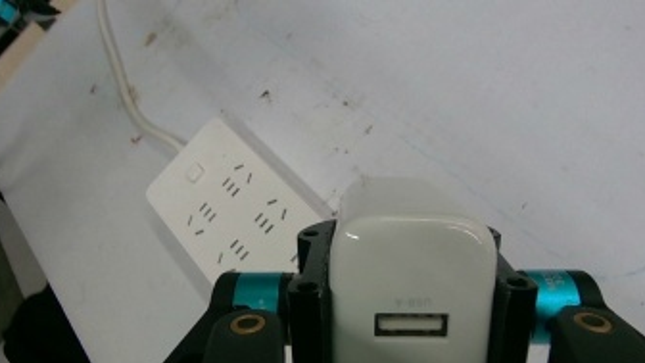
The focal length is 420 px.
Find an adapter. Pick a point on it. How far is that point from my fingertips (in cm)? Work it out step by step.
Where the fingertips would meet: at (383, 262), depth ≈ 11.2 cm
Adapter: at (415, 254), depth ≈ 7.6 cm
Forward = object depth - fingertip depth = 7.6 - 11.2 = -3.6 cm
Right of the fingertips ≈ 0.3 cm
Down from the fingertips ≈ -0.4 cm
Distance = sqrt(forward^2 + right^2 + down^2) = sqrt((-3.6)^2 + 0.3^2 + (-0.4)^2) = 3.6 cm
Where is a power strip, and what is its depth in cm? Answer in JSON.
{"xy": [233, 204], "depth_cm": 29.9}
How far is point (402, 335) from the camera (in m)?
0.081
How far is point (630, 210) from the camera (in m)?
0.242
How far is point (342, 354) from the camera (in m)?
0.082
